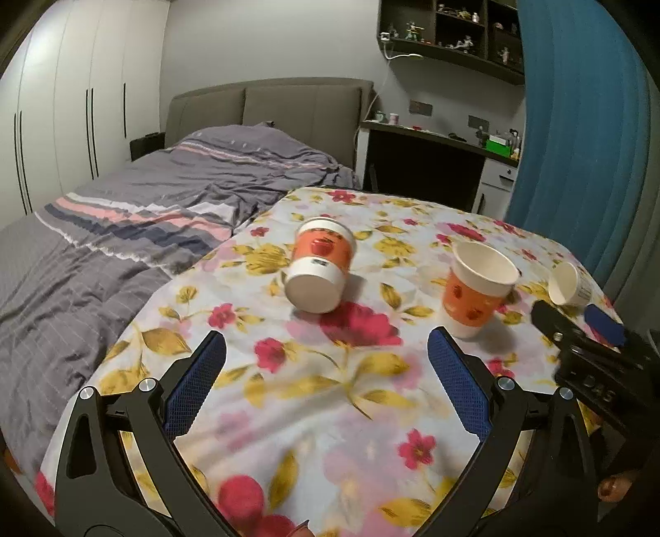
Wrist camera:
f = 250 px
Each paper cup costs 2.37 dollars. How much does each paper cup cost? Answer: Each paper cup costs 2.37 dollars.
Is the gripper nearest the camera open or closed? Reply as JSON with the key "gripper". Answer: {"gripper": "open"}
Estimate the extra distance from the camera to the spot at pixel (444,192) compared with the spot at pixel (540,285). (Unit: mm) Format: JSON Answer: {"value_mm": 1083}
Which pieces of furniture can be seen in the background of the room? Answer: A bed, white wardrobes, a desk and a dark wall shelf are in the background.
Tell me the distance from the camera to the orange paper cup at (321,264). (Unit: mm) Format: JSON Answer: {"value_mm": 220}
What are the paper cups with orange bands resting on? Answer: A floral-patterned cloth
